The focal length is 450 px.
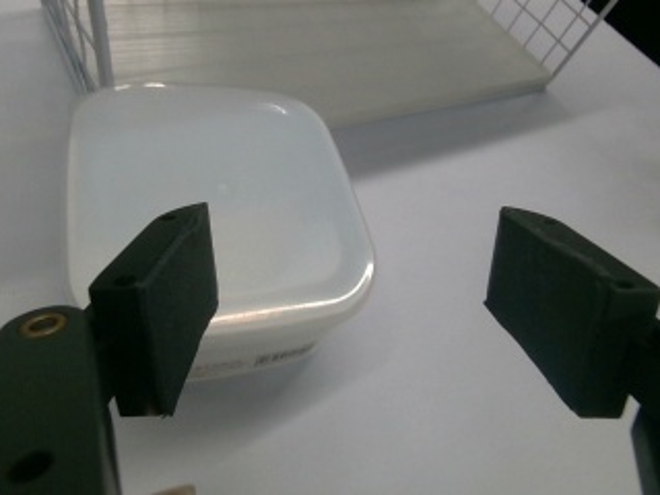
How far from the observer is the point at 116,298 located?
0.07 meters

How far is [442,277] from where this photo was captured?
26.9 cm

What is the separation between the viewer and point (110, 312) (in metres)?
0.07

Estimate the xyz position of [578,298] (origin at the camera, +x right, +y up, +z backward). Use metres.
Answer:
(0.045, -0.009, -0.082)

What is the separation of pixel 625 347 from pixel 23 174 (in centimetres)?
26.3

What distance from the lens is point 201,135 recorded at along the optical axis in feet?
0.62

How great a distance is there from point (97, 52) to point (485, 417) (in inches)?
9.72

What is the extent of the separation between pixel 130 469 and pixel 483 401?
168 mm

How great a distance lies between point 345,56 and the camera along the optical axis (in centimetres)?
34.5

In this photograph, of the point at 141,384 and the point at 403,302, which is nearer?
the point at 141,384

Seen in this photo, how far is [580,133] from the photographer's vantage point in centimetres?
41.0

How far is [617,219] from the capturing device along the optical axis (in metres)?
0.35

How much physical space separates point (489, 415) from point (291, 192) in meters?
0.15

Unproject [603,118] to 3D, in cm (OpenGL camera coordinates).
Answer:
(26.8, 12.7, -44.0)

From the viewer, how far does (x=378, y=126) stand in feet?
1.08

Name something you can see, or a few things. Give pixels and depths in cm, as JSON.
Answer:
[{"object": "container", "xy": [221, 178], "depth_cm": 18.0}]

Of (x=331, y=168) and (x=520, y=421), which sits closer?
(x=331, y=168)

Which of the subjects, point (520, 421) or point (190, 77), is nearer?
point (520, 421)
